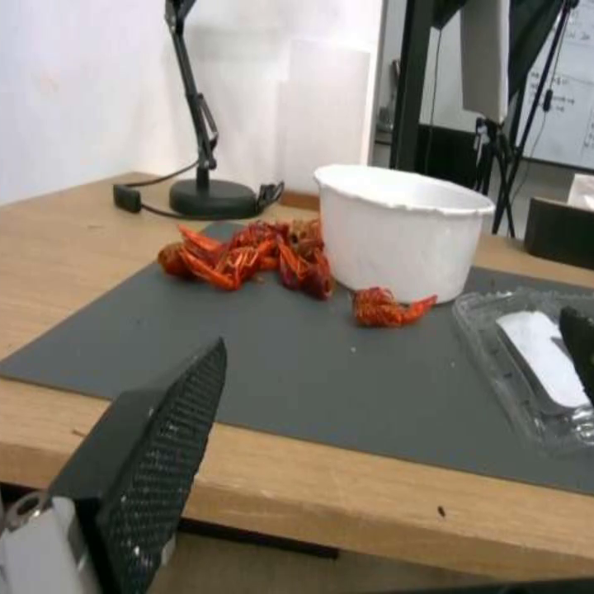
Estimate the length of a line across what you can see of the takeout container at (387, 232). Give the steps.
True span ≈ 18.1 cm
Opposite edges: (321, 215), (473, 254)
Apparent span = √((473 − 321)² + (254 − 215)²) = 157 px
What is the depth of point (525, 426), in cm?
29.9
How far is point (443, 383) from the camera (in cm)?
33.9
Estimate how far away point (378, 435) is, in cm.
27.6
